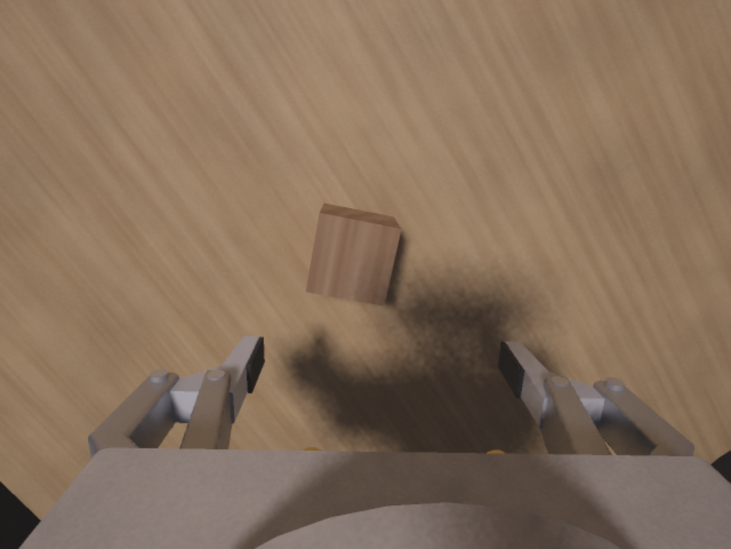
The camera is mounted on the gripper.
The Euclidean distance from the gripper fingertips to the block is 54 mm.
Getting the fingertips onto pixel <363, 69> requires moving 5 mm to the left, 97 mm up and 87 mm forward.
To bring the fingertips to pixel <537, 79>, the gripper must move 75 mm to the right, 93 mm up and 88 mm forward.
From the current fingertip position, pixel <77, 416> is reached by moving 161 mm to the left, 78 mm down and 78 mm forward.
